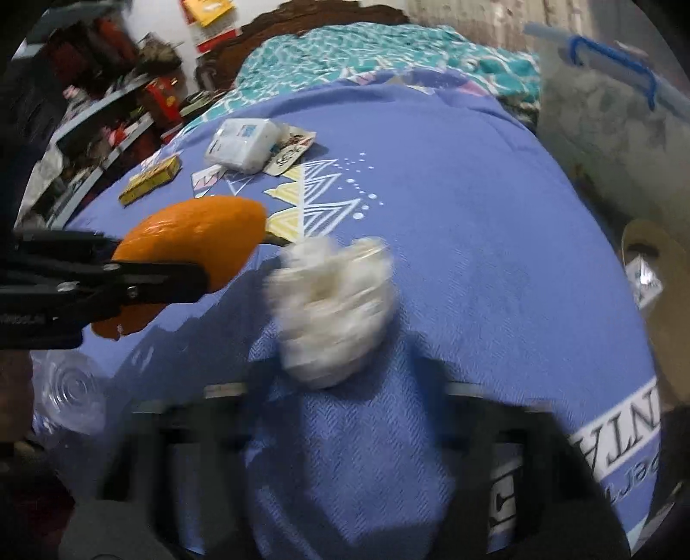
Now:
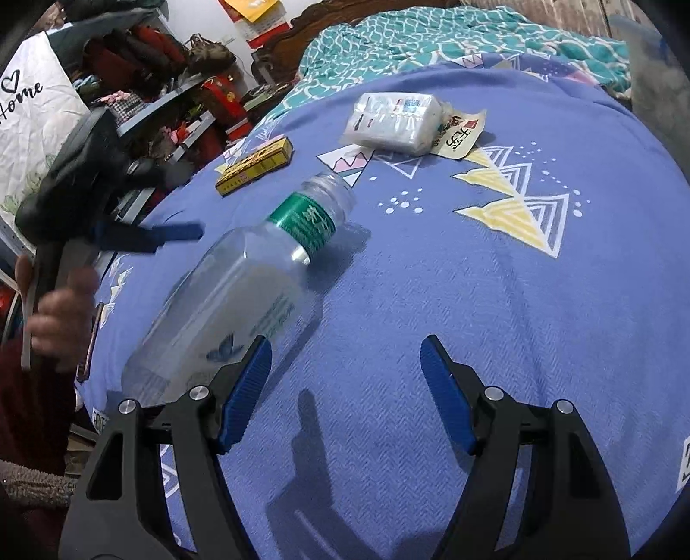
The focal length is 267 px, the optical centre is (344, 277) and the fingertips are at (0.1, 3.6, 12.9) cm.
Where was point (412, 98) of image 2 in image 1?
[254, 123]
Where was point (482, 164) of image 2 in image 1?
[293, 179]
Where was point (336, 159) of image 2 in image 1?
[201, 178]
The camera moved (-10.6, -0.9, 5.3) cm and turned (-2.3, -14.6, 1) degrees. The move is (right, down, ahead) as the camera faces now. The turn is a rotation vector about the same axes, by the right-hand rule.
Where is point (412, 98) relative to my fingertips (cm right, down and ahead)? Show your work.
Same point in image 1: (254, 123)
Lens distortion: too large to triangulate
Depth: about 21.1 cm
Right of the camera: about 6.7 cm
Down from the camera: about -17.6 cm
From the fingertips = (right, down, depth) - fingertips = (6.7, -17.6, 21.1) - (0.1, 3.6, 12.9) = (6.6, -21.2, 8.2) cm
Would the fingertips close on that exact spot? no
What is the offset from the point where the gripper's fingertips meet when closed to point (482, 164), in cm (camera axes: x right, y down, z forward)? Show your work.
Same point in image 1: (293, 179)
Lens distortion: too large to triangulate
Depth: about 18.9 cm
Right of the camera: about 11.7 cm
Down from the camera: about -9.6 cm
From the fingertips = (right, down, depth) - fingertips = (11.7, -9.6, 18.9) - (0.1, 3.6, 12.9) = (11.6, -13.2, 6.0) cm
Would the fingertips close on that exact spot? no
